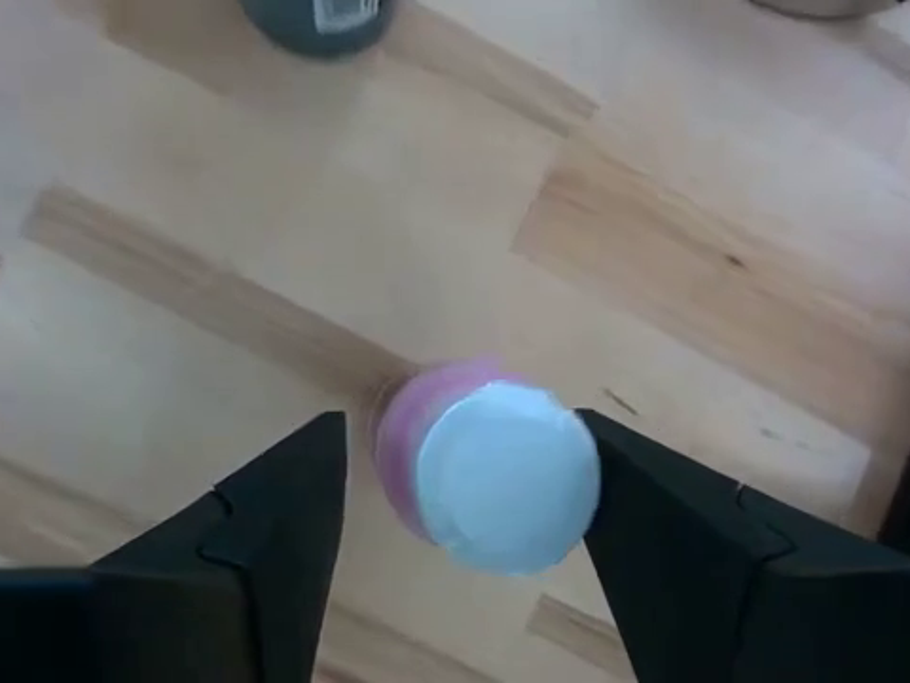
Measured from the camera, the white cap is 8.4 centimetres away.
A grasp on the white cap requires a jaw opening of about 2.6 centimetres.
